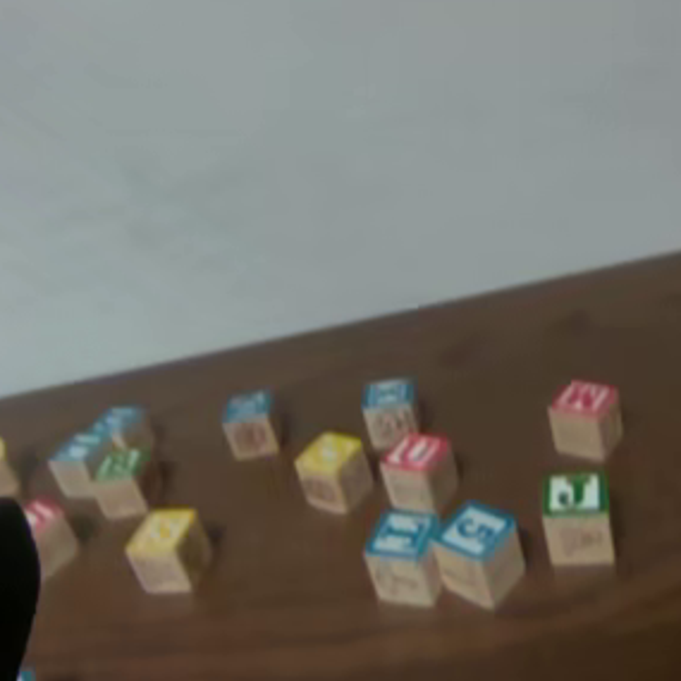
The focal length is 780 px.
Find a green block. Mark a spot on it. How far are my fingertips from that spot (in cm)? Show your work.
Where the fingertips would meet: pixel (409, 561), depth ~ 9.5 cm
Green block: pixel (574, 495), depth ~ 36.7 cm
Ahead = object depth - fingertip depth = 36.7 - 9.5 = 27.2 cm
Right of the fingertips ~ 7.8 cm
Down from the fingertips ~ 6.9 cm
Total distance = sqrt(ahead**2 + right**2 + down**2) = sqrt(27.2**2 + 7.8**2 + 6.9**2) = 29.1 cm
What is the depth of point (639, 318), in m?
0.560
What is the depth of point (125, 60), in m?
0.577
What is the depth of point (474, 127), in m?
0.603
